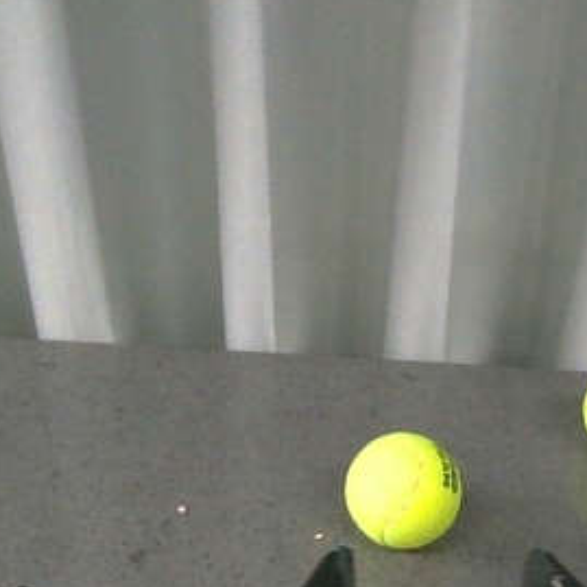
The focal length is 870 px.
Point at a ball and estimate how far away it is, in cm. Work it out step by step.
Location: (404, 492)
Edge pixels: (345, 490), (461, 490)
Apparent size = 461 - 345 = 116 px
Real size ~ 6.5 cm
Depth = focal length * real size / apparent size = 870 * 6.5 / 116 = 48.8 cm
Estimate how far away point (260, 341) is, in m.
0.705
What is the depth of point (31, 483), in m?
0.546
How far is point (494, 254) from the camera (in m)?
0.662
